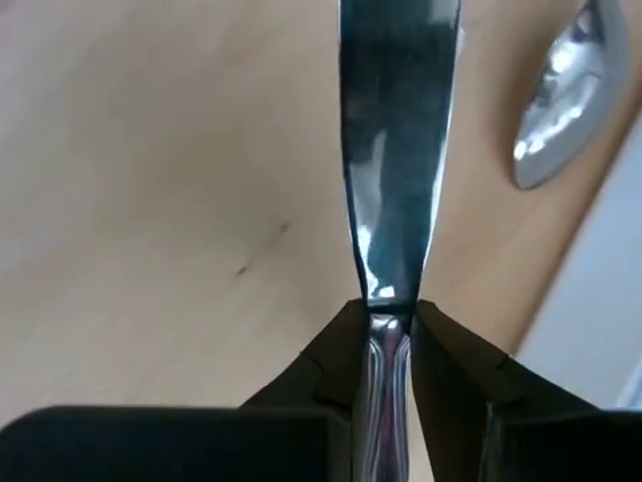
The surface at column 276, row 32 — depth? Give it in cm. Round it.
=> 10 centimeters
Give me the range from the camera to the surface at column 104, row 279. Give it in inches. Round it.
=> 4 inches
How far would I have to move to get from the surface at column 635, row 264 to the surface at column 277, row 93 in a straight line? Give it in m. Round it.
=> 0.13 meters
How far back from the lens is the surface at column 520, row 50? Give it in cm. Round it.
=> 13 centimeters
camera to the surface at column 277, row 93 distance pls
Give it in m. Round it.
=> 0.11 meters
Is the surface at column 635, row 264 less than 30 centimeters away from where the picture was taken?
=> yes
